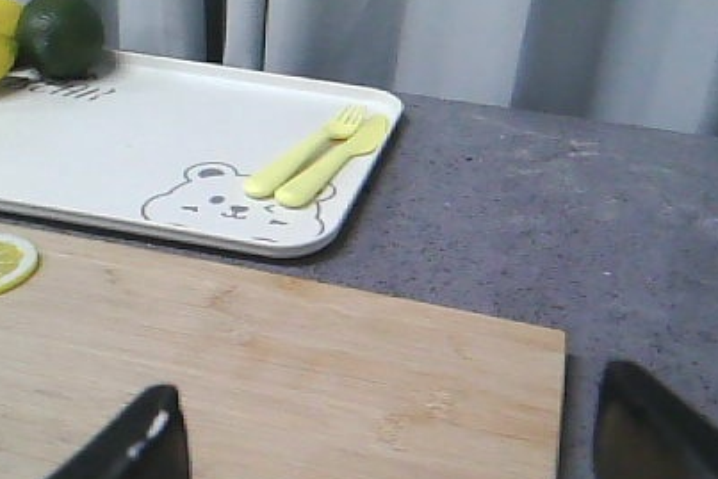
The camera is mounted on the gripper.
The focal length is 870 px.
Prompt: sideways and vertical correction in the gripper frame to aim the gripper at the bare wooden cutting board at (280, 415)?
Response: Left: 0.047 m and down: 0.145 m

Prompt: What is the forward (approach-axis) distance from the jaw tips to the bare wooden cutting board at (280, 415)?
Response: 0.217 m

